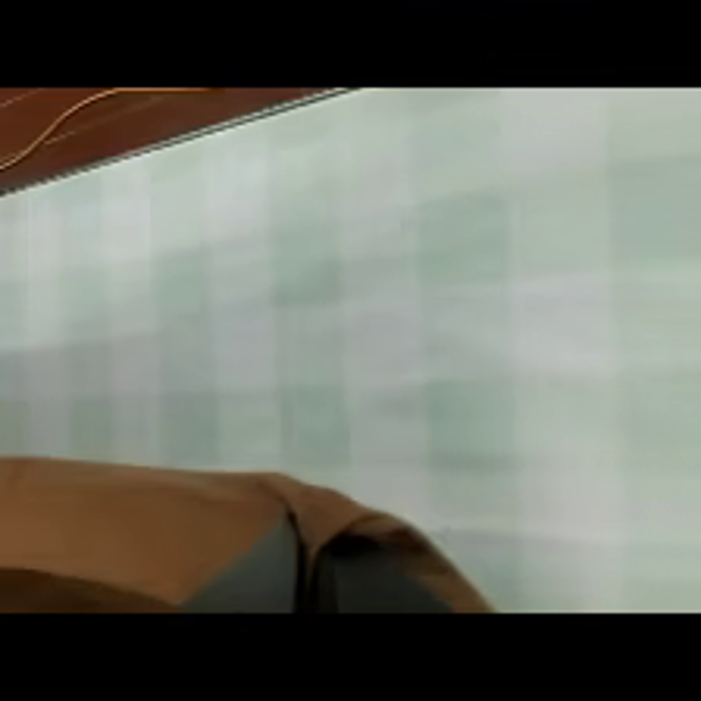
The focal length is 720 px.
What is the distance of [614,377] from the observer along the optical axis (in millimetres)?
269

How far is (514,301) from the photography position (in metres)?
0.289

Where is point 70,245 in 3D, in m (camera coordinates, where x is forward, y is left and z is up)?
(0.437, 0.142, 0.088)

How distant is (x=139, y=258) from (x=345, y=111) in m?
0.144

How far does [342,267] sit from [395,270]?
28 millimetres

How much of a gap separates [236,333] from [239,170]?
0.083 metres

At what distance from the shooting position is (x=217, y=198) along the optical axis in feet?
1.228

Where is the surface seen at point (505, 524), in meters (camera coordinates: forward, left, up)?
(0.296, -0.083, -0.056)

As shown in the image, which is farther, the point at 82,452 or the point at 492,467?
the point at 82,452

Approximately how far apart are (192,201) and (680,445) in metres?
0.262

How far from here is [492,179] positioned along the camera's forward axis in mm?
294

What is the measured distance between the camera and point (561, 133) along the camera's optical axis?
279 millimetres

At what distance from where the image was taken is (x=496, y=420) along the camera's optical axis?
29.4 centimetres

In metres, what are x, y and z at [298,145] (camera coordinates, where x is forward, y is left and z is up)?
(0.346, 0.003, 0.118)

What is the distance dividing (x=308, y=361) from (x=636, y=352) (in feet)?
0.475

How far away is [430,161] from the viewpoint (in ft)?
1.012

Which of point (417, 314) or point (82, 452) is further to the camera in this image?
point (82, 452)

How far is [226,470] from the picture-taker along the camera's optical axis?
1.234 ft

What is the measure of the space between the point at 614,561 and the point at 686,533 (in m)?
0.027

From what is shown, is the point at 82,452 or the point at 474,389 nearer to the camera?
the point at 474,389

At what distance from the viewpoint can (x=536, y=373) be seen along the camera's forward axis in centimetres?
28.4
